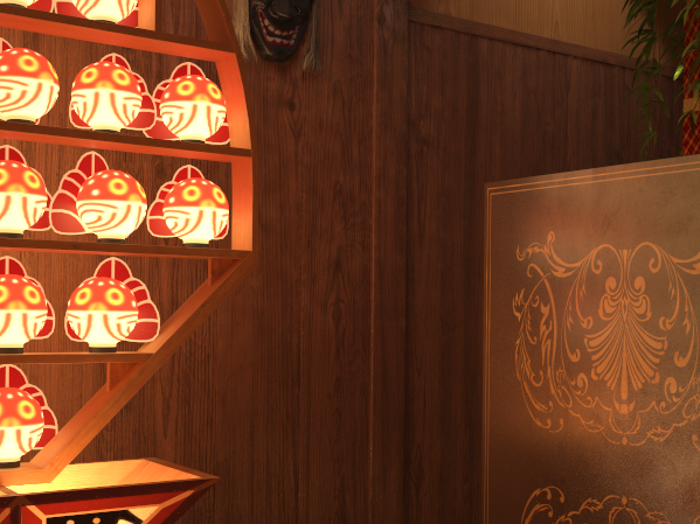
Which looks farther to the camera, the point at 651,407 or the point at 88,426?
the point at 88,426

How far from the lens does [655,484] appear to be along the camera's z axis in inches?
75.1

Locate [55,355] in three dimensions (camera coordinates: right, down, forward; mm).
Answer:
(-568, 182, 2025)

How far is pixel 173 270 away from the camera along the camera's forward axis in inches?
112

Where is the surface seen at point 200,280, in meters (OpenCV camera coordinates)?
(-0.41, 0.05, 2.87)

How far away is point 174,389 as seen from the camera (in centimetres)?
282

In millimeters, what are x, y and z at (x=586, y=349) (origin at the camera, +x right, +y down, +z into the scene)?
(477, 177, 2059)

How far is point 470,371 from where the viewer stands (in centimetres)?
337

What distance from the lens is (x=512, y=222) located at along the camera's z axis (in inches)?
88.2

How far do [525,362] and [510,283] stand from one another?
178 mm

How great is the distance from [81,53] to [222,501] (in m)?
1.26

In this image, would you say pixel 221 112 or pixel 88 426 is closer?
pixel 88 426

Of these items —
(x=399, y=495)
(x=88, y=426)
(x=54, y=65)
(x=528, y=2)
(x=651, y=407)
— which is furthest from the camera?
(x=528, y=2)

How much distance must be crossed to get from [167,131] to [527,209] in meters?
0.81

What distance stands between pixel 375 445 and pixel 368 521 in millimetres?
233

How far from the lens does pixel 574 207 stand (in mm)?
2101

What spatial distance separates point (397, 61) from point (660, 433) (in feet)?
5.58

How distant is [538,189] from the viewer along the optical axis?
2.19 m

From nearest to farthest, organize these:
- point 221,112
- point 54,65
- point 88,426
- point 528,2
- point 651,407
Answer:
point 651,407 < point 88,426 < point 221,112 < point 54,65 < point 528,2

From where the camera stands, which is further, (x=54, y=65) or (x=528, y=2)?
(x=528, y=2)

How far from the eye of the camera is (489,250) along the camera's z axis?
230 cm

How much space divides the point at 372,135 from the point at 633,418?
4.92ft

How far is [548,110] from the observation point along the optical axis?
3600 mm
